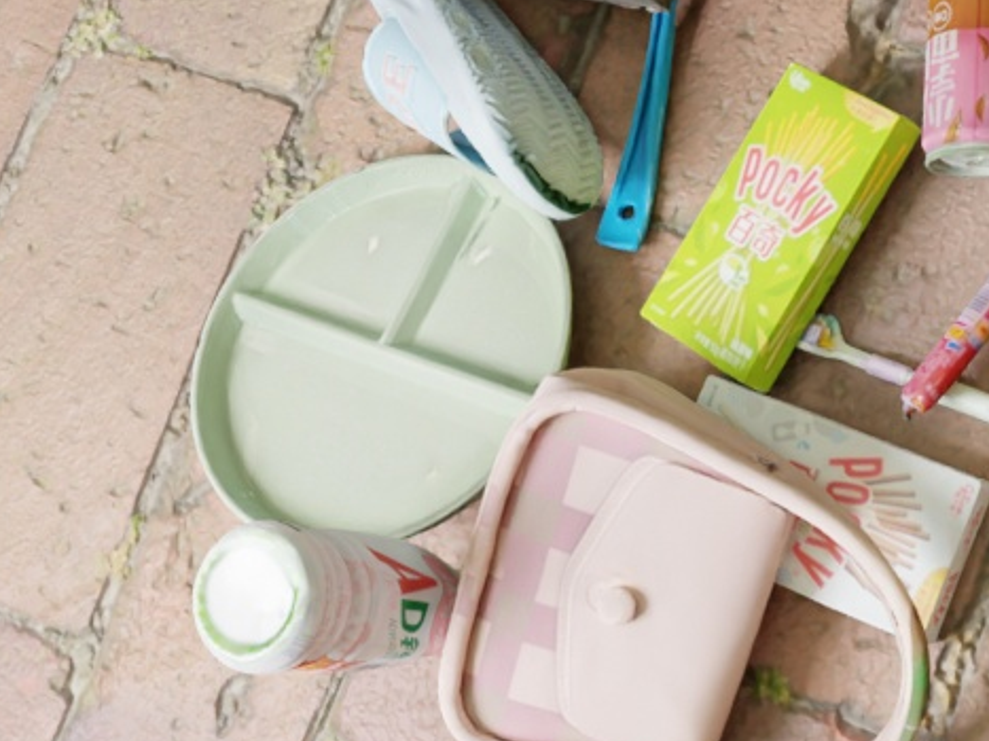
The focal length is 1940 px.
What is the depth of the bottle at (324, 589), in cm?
94.6
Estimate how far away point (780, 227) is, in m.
0.982
